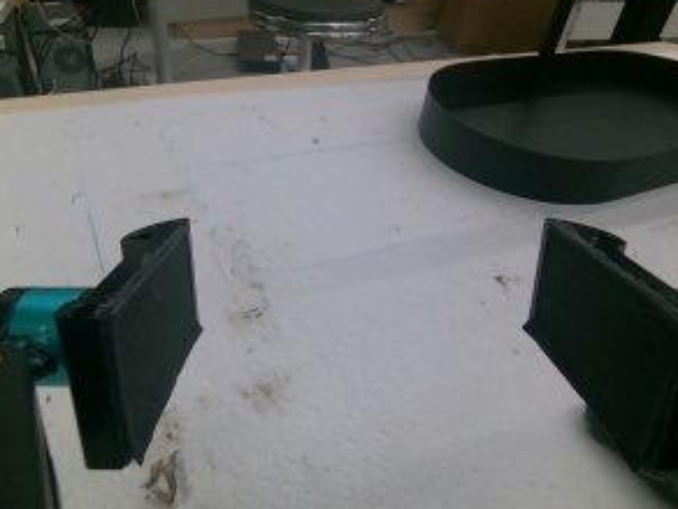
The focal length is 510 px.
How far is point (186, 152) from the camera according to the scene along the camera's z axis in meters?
0.308

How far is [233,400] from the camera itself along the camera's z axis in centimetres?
17.9

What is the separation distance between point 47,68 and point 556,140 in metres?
1.477

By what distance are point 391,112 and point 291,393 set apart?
10.22 inches

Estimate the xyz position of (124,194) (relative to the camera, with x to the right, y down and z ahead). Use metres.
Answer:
(-0.116, -0.033, 0.267)

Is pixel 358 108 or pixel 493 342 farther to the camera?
pixel 358 108

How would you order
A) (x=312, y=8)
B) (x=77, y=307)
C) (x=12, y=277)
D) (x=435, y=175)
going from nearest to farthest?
(x=77, y=307)
(x=12, y=277)
(x=435, y=175)
(x=312, y=8)

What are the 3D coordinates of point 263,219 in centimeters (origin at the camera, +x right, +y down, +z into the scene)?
(-4.0, -1.8, 26.2)

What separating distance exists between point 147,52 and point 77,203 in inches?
79.99

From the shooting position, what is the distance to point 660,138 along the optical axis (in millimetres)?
396

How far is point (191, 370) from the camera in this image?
0.611ft

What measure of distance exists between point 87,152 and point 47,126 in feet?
0.153

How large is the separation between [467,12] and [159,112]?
93.55 inches

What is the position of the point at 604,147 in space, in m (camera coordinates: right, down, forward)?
(0.194, -0.078, 0.374)

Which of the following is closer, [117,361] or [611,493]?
[117,361]

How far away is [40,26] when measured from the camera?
1343mm

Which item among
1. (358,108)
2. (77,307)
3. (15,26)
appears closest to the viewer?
(77,307)

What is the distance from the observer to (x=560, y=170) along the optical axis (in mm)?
289

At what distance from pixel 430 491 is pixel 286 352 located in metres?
0.072

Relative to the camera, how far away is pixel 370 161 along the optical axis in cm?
32.1

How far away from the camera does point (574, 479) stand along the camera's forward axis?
0.170 metres

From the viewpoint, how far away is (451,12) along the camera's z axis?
2479 millimetres

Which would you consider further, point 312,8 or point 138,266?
point 312,8
